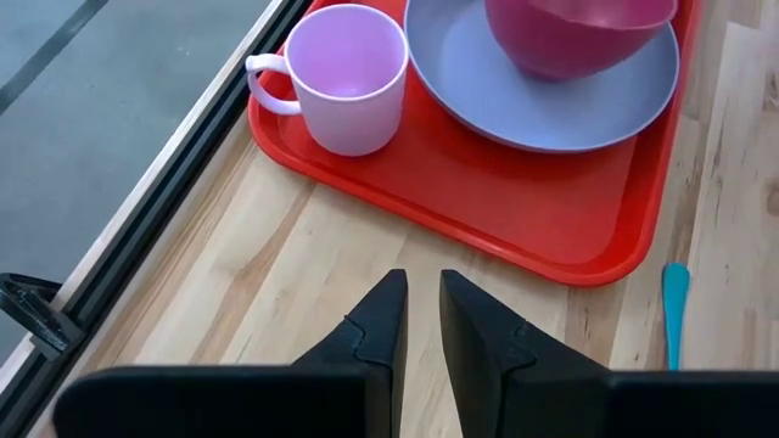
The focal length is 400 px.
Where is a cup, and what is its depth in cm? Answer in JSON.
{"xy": [345, 60], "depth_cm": 31.5}
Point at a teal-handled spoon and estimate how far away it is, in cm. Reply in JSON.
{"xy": [674, 273], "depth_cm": 31.6}
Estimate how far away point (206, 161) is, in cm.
33.8
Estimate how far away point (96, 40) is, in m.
1.470
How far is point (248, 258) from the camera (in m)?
0.314
